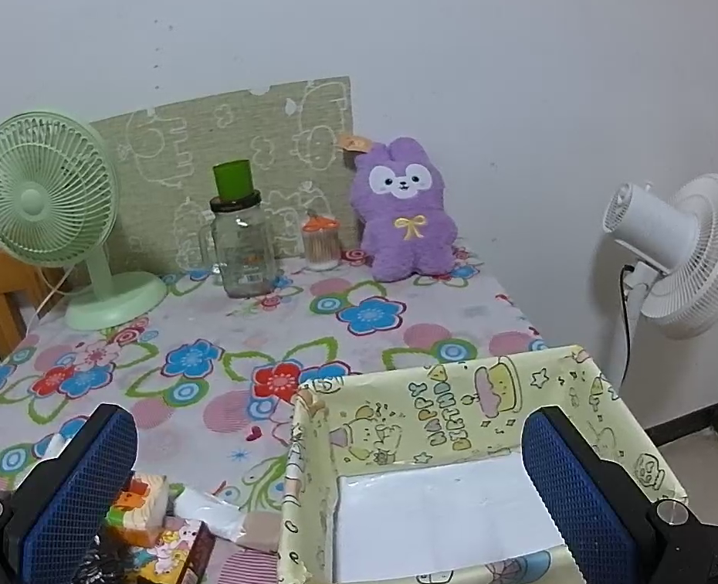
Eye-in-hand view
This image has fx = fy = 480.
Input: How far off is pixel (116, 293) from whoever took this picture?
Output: 0.656 m.
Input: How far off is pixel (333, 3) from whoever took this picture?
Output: 0.624 m.
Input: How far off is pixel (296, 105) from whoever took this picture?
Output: 0.687 m.
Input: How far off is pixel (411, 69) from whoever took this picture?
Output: 0.679 m.
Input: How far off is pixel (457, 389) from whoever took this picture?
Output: 0.302 m.
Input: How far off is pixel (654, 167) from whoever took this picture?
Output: 0.777 m.
